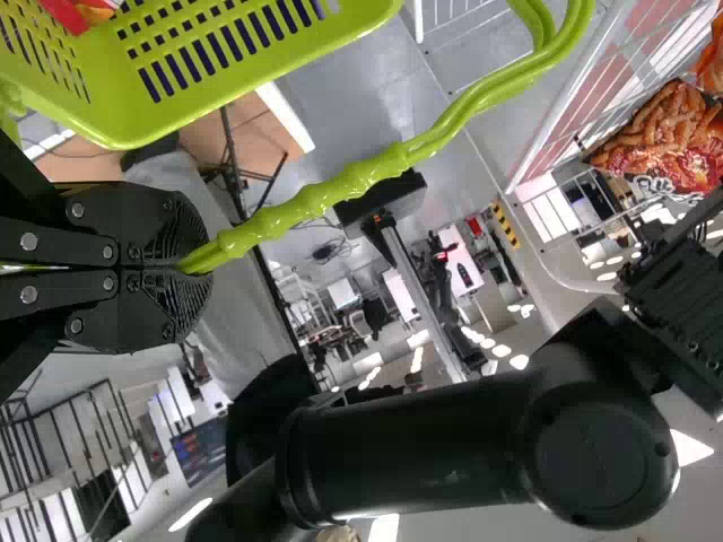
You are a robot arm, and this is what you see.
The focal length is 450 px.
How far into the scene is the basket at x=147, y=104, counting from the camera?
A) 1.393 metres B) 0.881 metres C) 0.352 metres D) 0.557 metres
C
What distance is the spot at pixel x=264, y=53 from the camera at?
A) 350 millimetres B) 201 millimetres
A
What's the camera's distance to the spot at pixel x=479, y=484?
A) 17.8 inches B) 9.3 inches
B
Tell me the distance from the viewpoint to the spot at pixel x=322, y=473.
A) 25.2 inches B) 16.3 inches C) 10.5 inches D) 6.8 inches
C
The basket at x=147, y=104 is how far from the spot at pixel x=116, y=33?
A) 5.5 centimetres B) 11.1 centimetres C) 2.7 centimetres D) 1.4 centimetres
A
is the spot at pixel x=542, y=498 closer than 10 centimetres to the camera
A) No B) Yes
A
